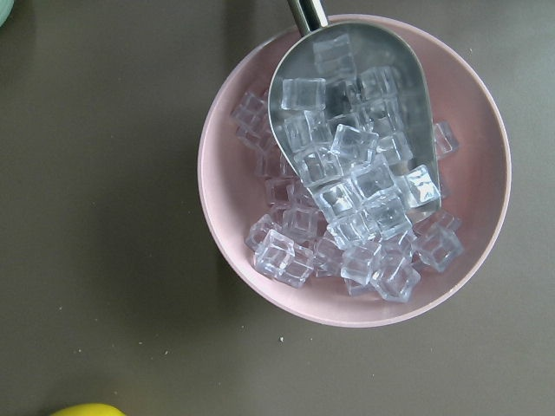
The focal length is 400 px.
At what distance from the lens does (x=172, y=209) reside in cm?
34.6

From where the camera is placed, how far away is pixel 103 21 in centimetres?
35.1

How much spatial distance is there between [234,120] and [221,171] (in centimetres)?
3.6

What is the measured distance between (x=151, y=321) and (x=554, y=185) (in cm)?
37.1

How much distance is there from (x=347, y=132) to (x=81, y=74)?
24.3cm

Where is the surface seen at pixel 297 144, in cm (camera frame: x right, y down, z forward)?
(1.3, -4.1, 26.4)

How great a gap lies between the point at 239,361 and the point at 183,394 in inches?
2.17

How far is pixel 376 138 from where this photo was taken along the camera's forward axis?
0.260 m

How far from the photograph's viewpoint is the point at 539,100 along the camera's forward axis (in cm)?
35.5

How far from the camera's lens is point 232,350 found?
0.342 m

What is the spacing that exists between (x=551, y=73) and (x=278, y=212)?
277 mm

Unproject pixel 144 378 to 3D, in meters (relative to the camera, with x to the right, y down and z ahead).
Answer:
(-0.113, 0.146, 0.340)

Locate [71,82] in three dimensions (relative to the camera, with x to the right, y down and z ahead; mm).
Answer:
(-180, -108, 348)

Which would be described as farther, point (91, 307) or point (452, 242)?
point (91, 307)

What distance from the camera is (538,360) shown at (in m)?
0.347

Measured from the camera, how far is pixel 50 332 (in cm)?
34.0

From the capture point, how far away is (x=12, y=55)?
348 millimetres

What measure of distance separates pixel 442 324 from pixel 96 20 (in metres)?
0.403

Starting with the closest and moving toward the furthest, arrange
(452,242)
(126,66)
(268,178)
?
1. (452,242)
2. (268,178)
3. (126,66)

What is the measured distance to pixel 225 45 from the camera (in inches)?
13.86

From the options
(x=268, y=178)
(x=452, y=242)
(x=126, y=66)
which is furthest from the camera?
(x=126, y=66)

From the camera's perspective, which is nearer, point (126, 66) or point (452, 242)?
point (452, 242)

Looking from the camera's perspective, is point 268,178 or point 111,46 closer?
point 268,178
